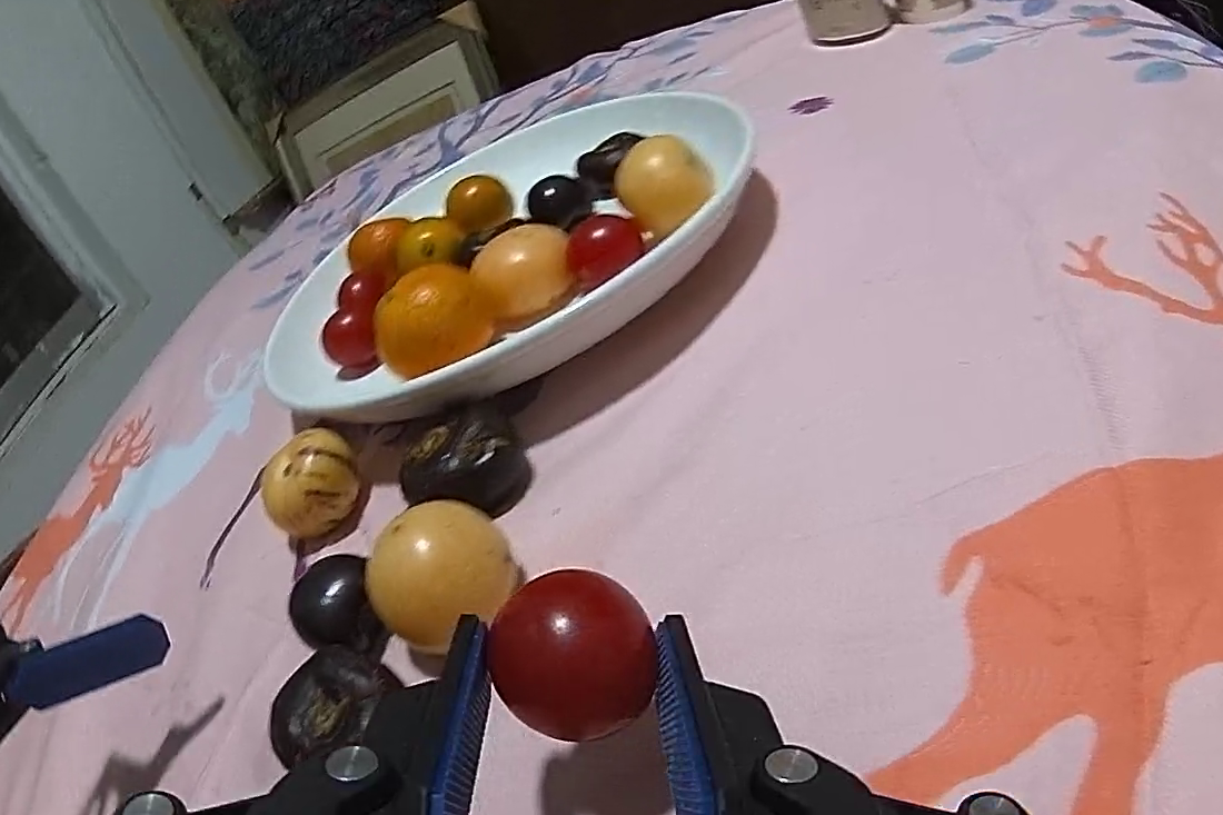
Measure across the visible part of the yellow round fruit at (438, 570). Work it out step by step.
Real size: about 3.9 cm
Opposite edges: (376, 613), (499, 530)
Size in the image = sqrt((499 - 376)^2 + (613 - 530)^2) = 148 px
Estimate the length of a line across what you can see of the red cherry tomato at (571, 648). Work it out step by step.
Real size: about 3.0 cm
Opposite edges: (571, 569), (571, 741)
Size in the image = 741 - 569 = 172 px
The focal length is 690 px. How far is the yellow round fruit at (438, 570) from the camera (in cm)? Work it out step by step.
Depth = focal length * real size / size in the image = 690 * 3.9 / 148 = 18.2 cm
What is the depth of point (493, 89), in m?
1.29
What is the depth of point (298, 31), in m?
1.40
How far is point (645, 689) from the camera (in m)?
0.12
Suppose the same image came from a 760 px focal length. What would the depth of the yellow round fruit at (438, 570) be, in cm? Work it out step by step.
Depth = focal length * real size / size in the image = 760 * 3.9 / 148 = 20.0 cm
